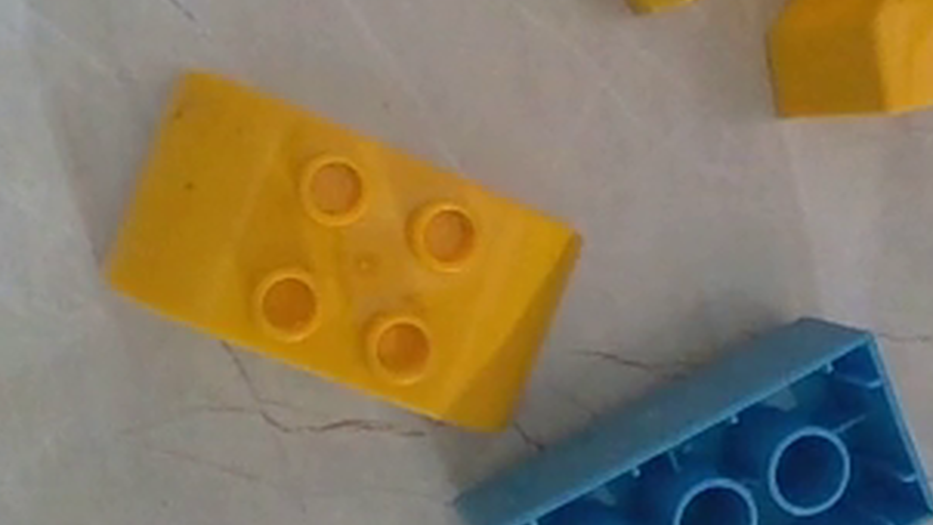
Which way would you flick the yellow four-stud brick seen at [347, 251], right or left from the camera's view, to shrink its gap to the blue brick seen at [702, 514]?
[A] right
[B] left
[A]
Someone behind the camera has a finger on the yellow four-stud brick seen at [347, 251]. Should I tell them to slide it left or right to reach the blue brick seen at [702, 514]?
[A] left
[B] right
[B]
